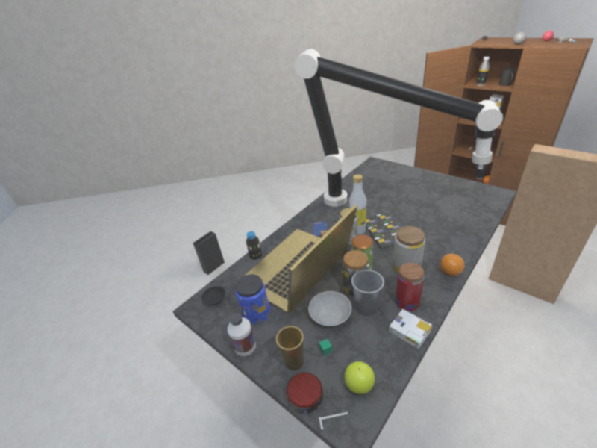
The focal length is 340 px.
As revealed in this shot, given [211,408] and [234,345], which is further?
[211,408]

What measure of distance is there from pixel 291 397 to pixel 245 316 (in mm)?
276

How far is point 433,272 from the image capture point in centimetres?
108.4

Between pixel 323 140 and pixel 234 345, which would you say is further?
pixel 323 140

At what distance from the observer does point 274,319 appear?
100.4 cm

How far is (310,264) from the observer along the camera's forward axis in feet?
3.131

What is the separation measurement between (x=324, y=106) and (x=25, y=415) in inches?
85.81

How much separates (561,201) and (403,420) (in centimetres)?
131.9

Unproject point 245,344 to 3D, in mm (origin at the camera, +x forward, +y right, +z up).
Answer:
(892, -138, -317)

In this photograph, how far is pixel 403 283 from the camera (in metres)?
0.918

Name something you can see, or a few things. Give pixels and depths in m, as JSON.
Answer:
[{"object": "bottle", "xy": [253, 246], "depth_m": 1.183}, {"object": "block", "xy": [325, 346], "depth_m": 0.886}, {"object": "card", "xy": [319, 228], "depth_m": 1.329}, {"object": "jar", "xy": [408, 246], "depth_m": 1.009}]

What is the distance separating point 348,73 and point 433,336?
2.786 ft

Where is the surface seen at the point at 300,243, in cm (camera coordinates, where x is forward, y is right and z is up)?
(124.8, 0.7, -7.3)

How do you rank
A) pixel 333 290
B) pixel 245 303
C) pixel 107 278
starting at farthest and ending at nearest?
pixel 107 278
pixel 333 290
pixel 245 303

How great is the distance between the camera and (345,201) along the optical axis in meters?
1.443

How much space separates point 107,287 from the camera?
8.241 ft

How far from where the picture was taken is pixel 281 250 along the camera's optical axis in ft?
4.031

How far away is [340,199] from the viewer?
141.6cm
